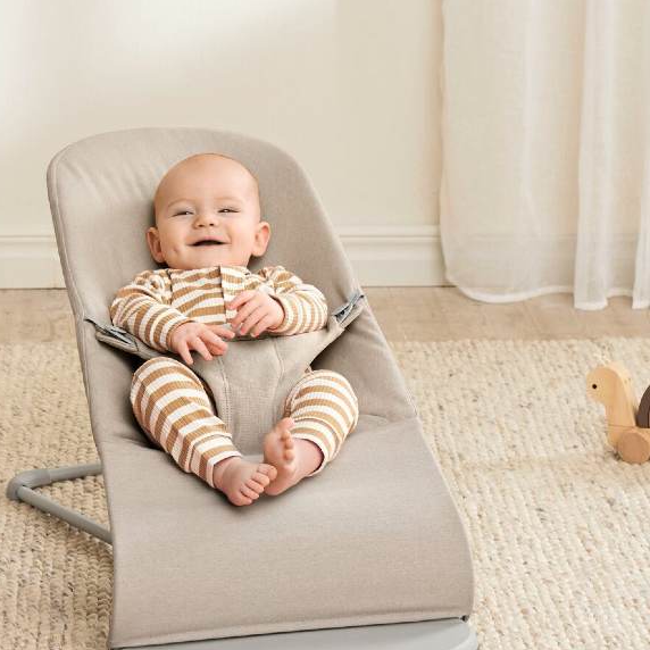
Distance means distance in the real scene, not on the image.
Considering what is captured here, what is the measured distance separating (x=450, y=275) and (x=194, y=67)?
750mm

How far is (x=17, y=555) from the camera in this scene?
6.50 feet

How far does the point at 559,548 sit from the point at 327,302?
1.63 ft

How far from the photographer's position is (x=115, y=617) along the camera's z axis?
1649mm

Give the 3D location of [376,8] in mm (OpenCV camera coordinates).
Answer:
(114, -702, 3111)

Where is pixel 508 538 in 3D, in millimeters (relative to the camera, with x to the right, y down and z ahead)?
(268, 312, 2065)

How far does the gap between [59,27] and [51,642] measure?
5.63ft

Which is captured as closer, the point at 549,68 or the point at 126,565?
the point at 126,565

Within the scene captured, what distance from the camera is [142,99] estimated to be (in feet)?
10.3

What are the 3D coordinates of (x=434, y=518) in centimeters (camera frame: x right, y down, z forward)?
(14, 24, 174)

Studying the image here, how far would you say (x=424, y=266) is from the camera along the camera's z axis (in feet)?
10.8

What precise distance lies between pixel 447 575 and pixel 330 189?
64.2 inches

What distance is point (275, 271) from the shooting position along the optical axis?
6.94 ft

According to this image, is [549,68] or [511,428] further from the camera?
[549,68]

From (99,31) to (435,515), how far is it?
173 cm

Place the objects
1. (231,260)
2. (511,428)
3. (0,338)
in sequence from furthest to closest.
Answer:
(0,338) > (511,428) > (231,260)

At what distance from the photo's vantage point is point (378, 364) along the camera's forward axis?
2.03 meters

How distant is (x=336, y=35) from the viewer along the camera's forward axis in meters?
3.12

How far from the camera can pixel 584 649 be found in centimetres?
177

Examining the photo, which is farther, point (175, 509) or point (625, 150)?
point (625, 150)

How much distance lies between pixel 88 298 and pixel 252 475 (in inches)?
17.5

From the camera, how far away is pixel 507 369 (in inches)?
108

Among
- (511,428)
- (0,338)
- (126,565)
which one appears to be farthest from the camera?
(0,338)
